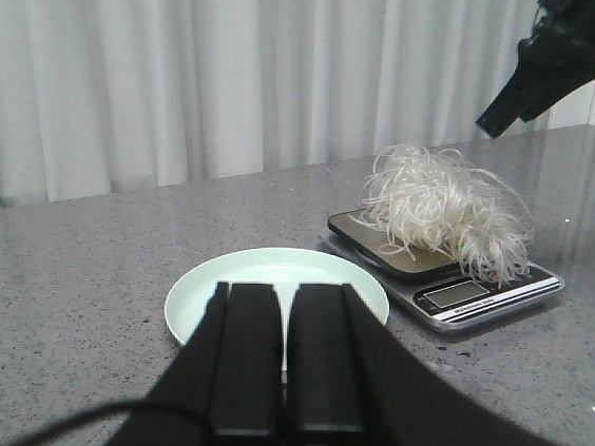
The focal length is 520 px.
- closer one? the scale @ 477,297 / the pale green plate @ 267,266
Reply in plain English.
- Going with the scale.
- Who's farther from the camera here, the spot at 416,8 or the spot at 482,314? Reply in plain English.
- My answer is the spot at 416,8.
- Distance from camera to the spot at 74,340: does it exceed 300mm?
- yes
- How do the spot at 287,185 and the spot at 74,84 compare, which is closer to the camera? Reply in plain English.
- The spot at 74,84 is nearer.
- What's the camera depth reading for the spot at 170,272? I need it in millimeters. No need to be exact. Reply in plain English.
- It's 516mm away.
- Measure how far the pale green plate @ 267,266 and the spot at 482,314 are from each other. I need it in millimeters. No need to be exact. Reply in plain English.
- Looks like 201mm.
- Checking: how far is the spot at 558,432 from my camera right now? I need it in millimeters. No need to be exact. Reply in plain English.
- Roughly 335mm.
